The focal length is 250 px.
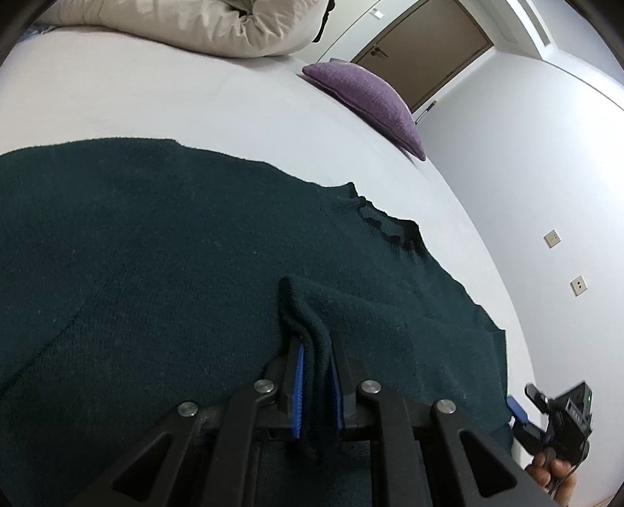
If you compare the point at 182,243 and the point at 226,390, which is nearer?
the point at 226,390

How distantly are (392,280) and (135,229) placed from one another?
6.89 inches

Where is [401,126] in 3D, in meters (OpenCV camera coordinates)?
(0.250, -0.358, 0.598)

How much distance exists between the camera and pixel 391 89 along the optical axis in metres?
0.613

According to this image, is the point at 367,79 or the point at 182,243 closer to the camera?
the point at 182,243

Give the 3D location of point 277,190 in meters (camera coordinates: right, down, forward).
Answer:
(-0.024, -0.043, 0.166)

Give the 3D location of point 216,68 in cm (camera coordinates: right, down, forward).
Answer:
(-13.5, -27.0, 26.5)

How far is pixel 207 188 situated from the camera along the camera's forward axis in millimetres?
130

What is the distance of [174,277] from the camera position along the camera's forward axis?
0.316 ft

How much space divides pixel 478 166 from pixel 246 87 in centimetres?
197.6

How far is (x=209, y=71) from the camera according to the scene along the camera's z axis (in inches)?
9.71

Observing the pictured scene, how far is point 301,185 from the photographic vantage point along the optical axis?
0.610 feet

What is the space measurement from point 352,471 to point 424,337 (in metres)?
0.111

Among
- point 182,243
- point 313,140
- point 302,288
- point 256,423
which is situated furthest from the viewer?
point 313,140

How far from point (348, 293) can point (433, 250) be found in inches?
9.10

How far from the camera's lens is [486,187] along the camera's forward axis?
1.471m

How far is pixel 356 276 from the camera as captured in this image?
0.164 metres

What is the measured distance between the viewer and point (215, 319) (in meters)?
0.099

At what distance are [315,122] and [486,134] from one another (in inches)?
82.35

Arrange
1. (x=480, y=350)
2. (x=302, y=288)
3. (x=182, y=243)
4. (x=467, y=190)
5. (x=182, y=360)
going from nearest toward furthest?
(x=182, y=360)
(x=182, y=243)
(x=302, y=288)
(x=480, y=350)
(x=467, y=190)

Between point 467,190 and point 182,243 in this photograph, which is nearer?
point 182,243

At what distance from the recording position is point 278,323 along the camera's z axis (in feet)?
0.376

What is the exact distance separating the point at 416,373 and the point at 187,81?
1.137 feet
